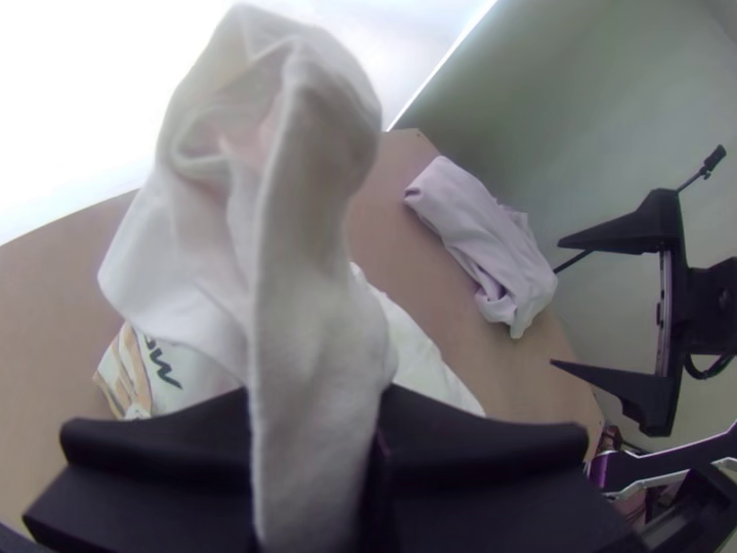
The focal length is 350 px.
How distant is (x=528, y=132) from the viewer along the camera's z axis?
1.373m

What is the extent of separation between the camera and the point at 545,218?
150.7 centimetres

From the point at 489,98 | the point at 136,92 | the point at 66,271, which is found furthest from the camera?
the point at 489,98

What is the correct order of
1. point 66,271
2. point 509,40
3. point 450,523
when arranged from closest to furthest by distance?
point 450,523 < point 66,271 < point 509,40

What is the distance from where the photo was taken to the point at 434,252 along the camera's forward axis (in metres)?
0.513

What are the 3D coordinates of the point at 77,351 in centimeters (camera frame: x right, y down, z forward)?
(-24.3, 6.4, 21.8)

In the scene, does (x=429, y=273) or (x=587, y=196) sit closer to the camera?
(x=429, y=273)

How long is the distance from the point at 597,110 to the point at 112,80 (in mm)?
1581

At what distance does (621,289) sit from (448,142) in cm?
106.1

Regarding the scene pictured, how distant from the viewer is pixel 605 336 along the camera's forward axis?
149.4cm

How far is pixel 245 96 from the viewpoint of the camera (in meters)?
0.094

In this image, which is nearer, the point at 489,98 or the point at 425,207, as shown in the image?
the point at 425,207

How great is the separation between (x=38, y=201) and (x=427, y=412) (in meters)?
0.632

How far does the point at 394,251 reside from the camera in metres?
0.468

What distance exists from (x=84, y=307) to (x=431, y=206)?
0.446 metres

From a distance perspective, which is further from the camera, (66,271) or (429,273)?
(429,273)

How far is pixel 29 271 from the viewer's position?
0.213 metres

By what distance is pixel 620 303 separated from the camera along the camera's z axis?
138.4cm

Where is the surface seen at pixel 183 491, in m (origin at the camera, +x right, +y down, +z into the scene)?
(-0.024, 0.029, 0.036)

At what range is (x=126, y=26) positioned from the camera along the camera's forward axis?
27.6 cm

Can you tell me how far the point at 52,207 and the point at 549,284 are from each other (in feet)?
2.812

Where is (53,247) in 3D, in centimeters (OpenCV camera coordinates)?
(-29.7, -3.0, 23.7)

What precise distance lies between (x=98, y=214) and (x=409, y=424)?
0.364 metres
